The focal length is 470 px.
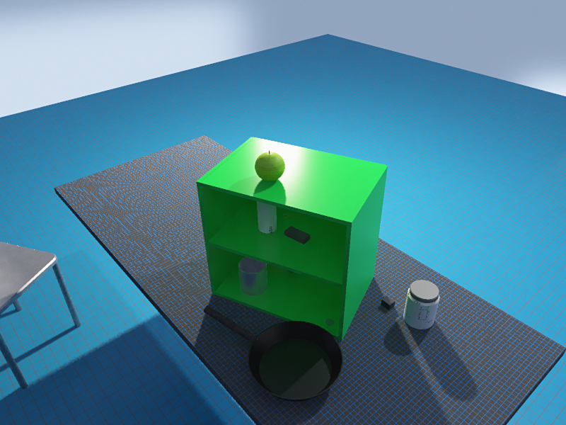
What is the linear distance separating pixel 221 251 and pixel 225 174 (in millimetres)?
274

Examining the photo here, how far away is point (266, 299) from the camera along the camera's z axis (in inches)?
54.86

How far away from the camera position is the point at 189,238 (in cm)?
166.2

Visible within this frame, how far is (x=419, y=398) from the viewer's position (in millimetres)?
1132

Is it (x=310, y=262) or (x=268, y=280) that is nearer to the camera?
(x=310, y=262)

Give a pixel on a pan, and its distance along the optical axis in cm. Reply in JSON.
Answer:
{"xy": [290, 358], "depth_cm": 122.9}

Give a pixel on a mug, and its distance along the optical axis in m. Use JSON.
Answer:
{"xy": [252, 280], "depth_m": 1.374}

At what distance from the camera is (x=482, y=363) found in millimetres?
1212

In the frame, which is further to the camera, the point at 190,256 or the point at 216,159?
the point at 216,159

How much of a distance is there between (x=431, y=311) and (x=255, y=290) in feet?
1.640

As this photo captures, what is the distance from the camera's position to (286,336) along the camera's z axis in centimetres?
127.9

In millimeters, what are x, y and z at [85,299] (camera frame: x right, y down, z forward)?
(-1087, 482, 2588)

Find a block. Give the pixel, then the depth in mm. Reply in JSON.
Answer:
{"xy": [297, 234], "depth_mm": 1308}

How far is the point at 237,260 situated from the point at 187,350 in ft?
3.256

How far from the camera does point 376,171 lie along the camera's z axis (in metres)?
1.235

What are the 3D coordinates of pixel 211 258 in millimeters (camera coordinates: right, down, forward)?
(-207, 132, 1354)

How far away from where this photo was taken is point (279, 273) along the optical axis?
4.887ft

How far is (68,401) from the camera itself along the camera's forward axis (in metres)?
2.077

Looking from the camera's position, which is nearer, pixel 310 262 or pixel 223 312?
pixel 310 262

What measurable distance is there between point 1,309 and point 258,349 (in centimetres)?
128.9
